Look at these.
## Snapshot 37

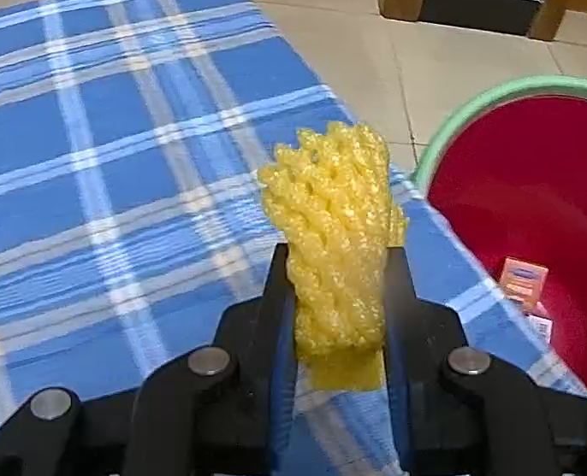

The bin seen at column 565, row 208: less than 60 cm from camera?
yes

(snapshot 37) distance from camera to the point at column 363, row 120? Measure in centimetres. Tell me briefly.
108.7 cm from the camera.

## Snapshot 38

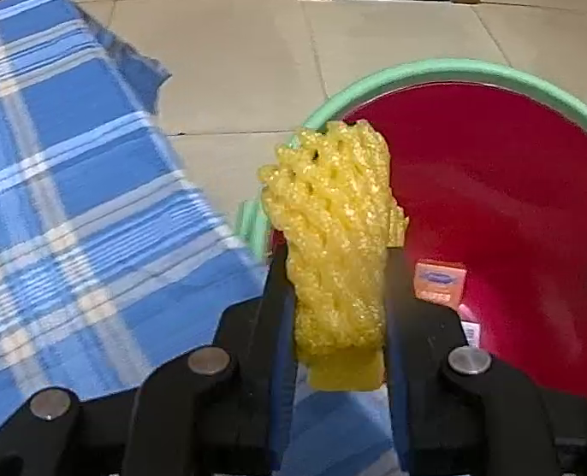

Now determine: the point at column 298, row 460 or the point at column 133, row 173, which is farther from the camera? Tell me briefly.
The point at column 133, row 173 is more distant.

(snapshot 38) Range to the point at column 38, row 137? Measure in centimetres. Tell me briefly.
The point at column 38, row 137 sits about 24.1 cm away.

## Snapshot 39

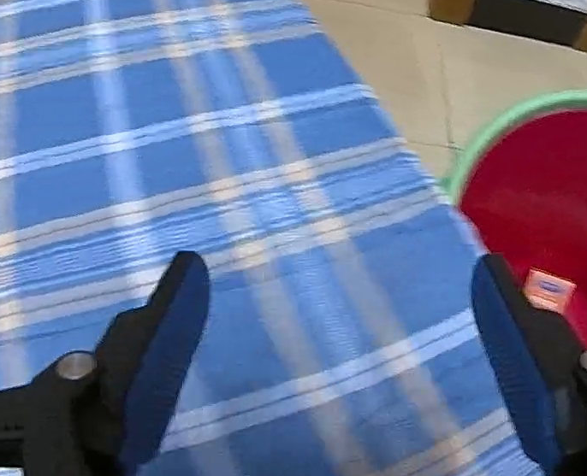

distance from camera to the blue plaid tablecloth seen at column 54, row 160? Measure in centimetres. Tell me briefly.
That's 24.8 cm.

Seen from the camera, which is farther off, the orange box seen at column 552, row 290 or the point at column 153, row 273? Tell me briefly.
It would be the orange box seen at column 552, row 290.

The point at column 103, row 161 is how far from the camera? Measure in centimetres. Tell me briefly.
Somewhere near 25.1 cm.

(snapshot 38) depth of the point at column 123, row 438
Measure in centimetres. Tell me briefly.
7.2 cm, roughly.

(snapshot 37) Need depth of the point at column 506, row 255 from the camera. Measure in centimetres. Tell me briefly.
Its depth is about 48.2 cm.

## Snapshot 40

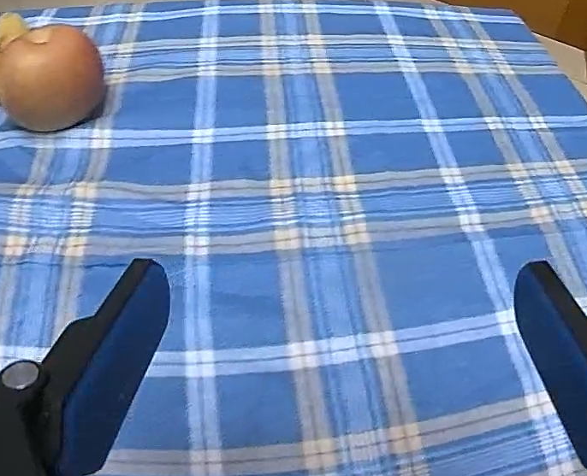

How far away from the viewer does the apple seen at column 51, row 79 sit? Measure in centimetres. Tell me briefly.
Roughly 27.5 cm from the viewpoint.

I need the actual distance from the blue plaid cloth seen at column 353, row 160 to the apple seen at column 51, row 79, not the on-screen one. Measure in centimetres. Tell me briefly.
I get 18.8 cm.

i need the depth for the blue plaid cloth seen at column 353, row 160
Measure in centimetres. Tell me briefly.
It's roughly 31.2 cm from the lens.

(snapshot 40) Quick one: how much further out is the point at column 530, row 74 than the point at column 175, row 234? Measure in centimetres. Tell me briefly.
10.9 cm behind.

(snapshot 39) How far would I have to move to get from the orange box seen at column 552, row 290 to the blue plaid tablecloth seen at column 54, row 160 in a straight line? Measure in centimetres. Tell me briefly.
Roughly 42.8 cm in a straight line.

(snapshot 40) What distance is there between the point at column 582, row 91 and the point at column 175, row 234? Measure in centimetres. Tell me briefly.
136.9 cm

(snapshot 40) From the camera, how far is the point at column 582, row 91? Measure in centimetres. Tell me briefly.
About 126.3 cm from the camera.

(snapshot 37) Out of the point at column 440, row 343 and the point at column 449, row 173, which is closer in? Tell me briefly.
That would be the point at column 440, row 343.

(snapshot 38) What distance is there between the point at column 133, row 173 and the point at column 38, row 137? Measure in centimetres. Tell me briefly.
It's about 5.9 cm.

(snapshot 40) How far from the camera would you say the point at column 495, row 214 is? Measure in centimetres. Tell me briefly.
28.8 cm from the camera.

